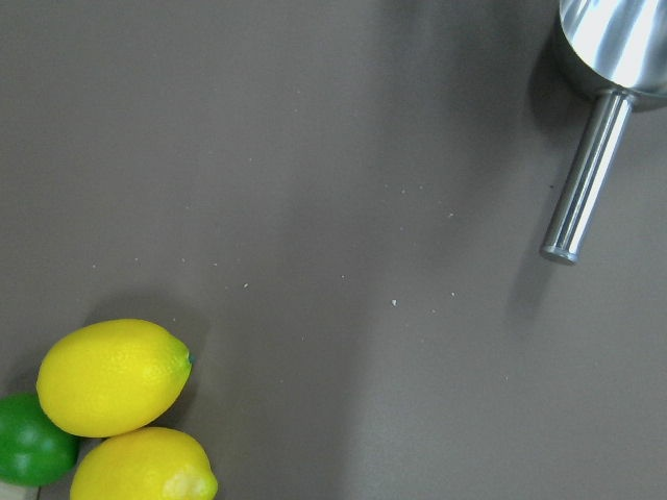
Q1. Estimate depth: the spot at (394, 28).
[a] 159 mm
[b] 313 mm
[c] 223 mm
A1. b

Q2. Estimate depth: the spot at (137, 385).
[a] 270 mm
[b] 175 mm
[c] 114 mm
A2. a

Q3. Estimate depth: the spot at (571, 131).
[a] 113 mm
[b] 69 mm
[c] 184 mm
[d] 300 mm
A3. d

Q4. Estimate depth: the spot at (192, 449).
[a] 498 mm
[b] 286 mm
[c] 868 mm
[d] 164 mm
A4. b

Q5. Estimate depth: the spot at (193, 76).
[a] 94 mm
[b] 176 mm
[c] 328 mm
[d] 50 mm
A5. c

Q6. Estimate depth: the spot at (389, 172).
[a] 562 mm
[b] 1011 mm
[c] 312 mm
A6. c

